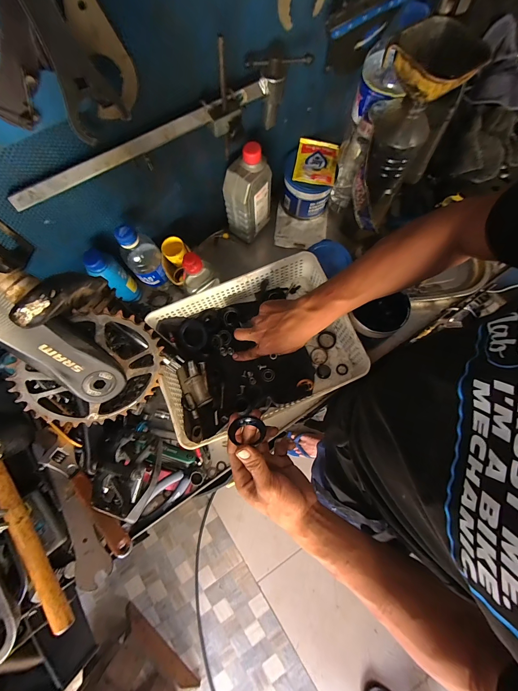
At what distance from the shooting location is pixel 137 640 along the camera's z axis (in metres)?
1.086

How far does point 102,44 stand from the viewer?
295mm

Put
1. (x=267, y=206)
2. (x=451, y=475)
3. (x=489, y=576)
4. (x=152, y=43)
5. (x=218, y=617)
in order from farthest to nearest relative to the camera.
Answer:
(x=218, y=617)
(x=267, y=206)
(x=152, y=43)
(x=451, y=475)
(x=489, y=576)

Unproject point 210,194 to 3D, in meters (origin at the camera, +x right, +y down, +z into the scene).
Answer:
(-0.090, -0.279, 0.537)

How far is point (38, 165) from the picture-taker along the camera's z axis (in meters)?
0.348

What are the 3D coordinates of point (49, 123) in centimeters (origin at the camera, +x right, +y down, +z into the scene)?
(-23.0, -24.4, 31.8)

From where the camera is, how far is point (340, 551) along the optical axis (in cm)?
34.4

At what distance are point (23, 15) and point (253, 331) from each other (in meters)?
0.399

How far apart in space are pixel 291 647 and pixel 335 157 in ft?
5.389

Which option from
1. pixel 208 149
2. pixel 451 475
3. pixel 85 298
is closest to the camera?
pixel 451 475

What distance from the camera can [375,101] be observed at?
1.402 ft

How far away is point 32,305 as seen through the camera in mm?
146

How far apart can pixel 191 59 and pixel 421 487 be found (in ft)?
1.781

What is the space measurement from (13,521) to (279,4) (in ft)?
2.590

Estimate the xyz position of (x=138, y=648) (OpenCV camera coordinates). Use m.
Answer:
(-0.441, 1.108, 1.061)

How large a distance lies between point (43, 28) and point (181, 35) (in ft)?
0.508

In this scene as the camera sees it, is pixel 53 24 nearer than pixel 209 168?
Yes

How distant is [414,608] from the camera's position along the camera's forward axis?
0.312m

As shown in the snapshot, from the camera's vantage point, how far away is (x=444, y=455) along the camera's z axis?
24.9 cm

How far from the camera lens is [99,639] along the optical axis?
1.095 m

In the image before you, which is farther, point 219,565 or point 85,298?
point 219,565

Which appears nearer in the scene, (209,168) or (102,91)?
(102,91)

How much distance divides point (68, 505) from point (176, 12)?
681mm
